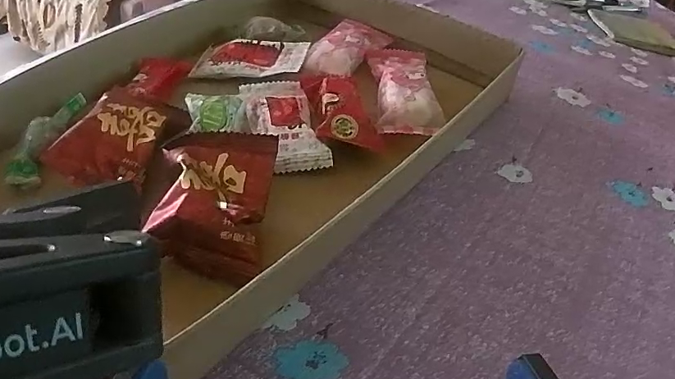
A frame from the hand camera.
Prompt: Suppose the slim bright red candy wrapper at (207,216) doesn't move. Would the cardboard box at (481,57) have to travel farther from the camera or closer to the camera to reach it?
Response: Closer

Prompt: Is the slim bright red candy wrapper at (207,216) thinner than 0.074m across? (Y/N)
Response: Y

Prompt: Regarding the picture, is the cardboard box at (481,57) down or up from the slim bright red candy wrapper at (207,216)?
Response: Up

Prompt: Seen from the wrist camera, is moving the slim bright red candy wrapper at (207,216) toward the cardboard box at (481,57) a move to the right or to the left?
Response: Right

